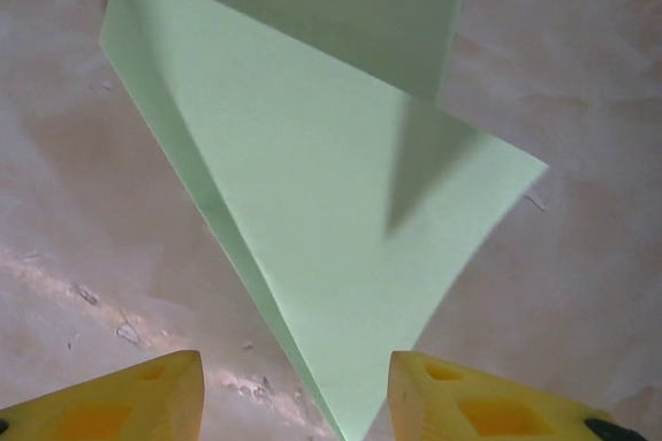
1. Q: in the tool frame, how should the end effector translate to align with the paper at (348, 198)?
Right: 0.6 in; up: 0.6 in
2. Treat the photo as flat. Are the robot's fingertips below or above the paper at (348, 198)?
Below
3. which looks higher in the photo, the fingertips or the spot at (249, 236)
The spot at (249, 236)
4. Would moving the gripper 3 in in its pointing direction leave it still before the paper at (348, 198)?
No
